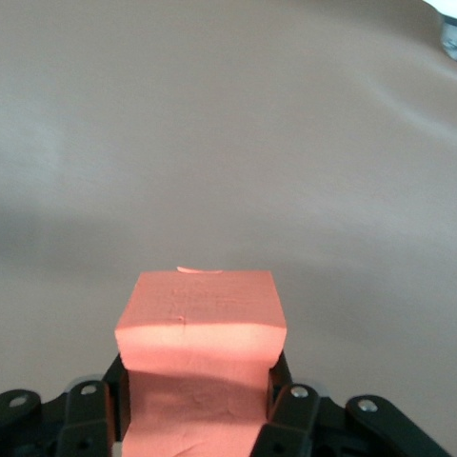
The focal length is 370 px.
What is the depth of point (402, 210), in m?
0.43
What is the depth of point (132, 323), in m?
0.13
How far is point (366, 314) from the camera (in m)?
0.44
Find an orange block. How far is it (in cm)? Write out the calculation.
Position in the image: (201, 333)
Edges: (124, 363), (274, 363)
Span in the image = 274 - 124 = 150 px
Actual span: about 5.4 cm
Depth = focal length * actual span / span in the image = 370 * 5.4 / 150 = 13.3 cm
